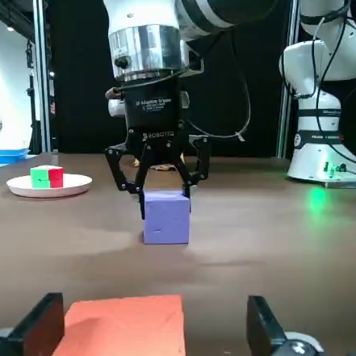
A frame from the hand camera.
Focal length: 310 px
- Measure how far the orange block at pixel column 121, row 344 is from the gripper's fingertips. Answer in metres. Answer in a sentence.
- The distance from the fingertips to the orange block at pixel column 121, row 344 is 0.028 m.
